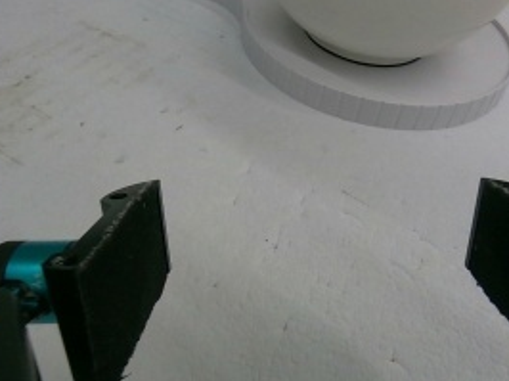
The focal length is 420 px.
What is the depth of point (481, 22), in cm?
18.7
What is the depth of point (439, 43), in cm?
19.7
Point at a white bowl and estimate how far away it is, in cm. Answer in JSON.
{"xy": [376, 31], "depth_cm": 19.2}
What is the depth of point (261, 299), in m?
0.145
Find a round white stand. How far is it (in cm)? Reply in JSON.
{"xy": [435, 92], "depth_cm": 21.4}
